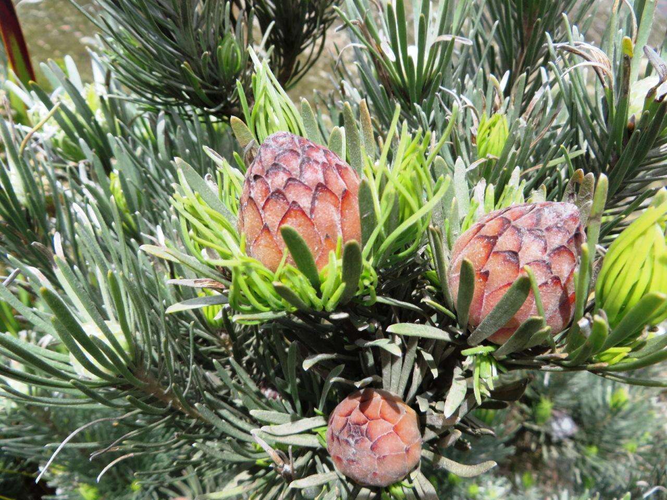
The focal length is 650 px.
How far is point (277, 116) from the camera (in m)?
0.23
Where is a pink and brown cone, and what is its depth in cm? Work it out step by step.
Position in the image: (517, 250)
Edge pixels: (454, 299), (579, 217)
Size in the image = √((579 − 454)² + (299 − 217)²) = 149 px
Actual size ≈ 4.3 cm
Distance from the camera = focal length × actual size / size in the image = 650 × 4.3 / 149 = 18.8 cm
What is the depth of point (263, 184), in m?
0.19
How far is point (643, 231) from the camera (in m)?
0.17
